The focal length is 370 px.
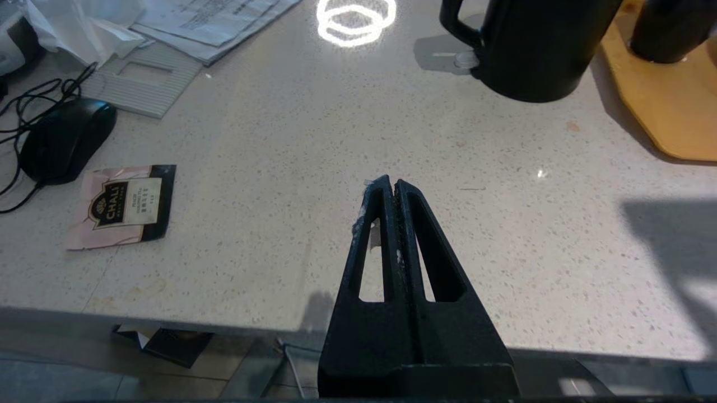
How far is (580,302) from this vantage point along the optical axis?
29.7 cm

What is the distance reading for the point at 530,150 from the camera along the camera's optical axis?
385mm

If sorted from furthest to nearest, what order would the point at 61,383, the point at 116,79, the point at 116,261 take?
the point at 61,383, the point at 116,79, the point at 116,261

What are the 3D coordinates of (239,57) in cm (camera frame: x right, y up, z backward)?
(-15.9, 19.5, -48.2)

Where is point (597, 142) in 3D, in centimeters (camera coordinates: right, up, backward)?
(26.5, 6.5, -38.8)

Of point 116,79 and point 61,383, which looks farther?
point 61,383

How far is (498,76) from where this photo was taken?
419 millimetres

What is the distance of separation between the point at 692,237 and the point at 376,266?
295 mm

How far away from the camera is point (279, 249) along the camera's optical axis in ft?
1.086

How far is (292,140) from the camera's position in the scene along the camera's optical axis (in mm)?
399

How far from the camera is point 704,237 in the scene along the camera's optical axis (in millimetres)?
325

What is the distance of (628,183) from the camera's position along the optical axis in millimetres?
358

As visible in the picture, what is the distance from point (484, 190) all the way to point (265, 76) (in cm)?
30.6

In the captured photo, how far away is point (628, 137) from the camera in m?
0.391

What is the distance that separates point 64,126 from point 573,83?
57.7 centimetres

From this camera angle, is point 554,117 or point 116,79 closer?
point 554,117

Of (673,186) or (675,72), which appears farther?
(675,72)

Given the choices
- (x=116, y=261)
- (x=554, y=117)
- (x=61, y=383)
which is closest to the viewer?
(x=116, y=261)

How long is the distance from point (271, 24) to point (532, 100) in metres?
0.374

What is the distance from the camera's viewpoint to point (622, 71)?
1.340 feet

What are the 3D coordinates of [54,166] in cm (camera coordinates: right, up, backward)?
(-31.9, 3.6, -37.2)

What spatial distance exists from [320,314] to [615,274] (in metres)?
0.261

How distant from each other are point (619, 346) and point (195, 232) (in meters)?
0.381
